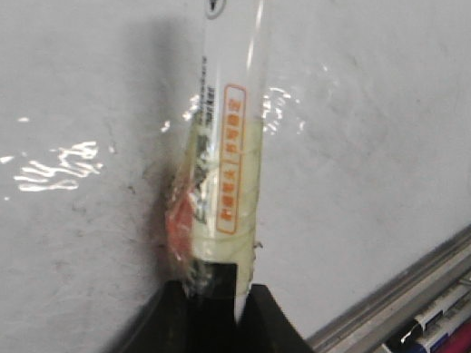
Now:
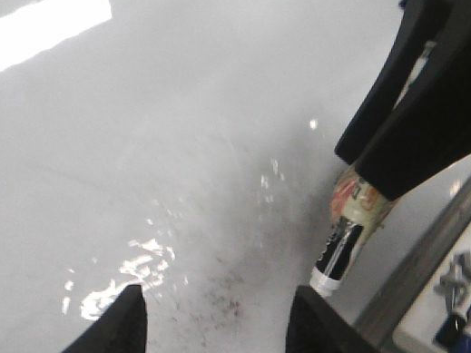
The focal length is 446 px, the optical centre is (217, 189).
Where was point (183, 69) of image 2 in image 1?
out of view
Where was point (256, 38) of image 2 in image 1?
out of view
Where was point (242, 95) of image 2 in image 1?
out of view
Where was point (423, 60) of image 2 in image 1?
out of view
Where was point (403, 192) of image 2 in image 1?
moved
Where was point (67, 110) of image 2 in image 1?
out of view
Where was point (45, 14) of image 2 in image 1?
out of view
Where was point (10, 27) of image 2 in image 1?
out of view
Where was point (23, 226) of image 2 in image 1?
out of view
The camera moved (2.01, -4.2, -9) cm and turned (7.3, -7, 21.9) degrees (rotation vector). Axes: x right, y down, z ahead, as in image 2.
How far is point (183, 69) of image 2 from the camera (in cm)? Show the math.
In image 1: out of view, so can't triangulate
Depth by eye: about 25.4 cm
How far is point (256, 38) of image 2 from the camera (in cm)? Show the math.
In image 1: out of view, so can't triangulate
Depth by eye: about 28.5 cm
